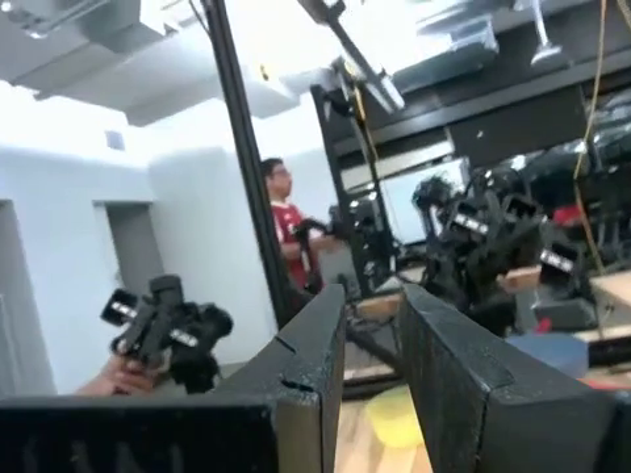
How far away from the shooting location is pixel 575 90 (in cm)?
337.4

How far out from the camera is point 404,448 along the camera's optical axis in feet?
1.890

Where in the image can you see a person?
(279, 209)

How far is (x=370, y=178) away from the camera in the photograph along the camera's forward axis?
3.825 m

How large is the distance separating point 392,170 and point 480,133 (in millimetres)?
825

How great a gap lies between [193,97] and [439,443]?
4279mm

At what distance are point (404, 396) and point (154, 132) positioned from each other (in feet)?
13.976

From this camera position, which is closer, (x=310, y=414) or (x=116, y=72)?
(x=310, y=414)

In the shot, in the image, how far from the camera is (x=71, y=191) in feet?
12.204

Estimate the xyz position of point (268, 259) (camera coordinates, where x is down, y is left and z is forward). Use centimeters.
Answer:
(4.3, 8.6, 81.8)

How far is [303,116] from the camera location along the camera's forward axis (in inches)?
152.61

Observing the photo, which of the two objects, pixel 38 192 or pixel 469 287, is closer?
pixel 469 287

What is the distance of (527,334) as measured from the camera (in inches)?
27.03

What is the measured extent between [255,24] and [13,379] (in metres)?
3.060

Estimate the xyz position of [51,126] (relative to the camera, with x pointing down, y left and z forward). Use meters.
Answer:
(-0.923, 2.204, 3.693)

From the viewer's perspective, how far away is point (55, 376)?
330.5 cm

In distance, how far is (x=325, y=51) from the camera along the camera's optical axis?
3.373m

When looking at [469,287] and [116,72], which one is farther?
[116,72]
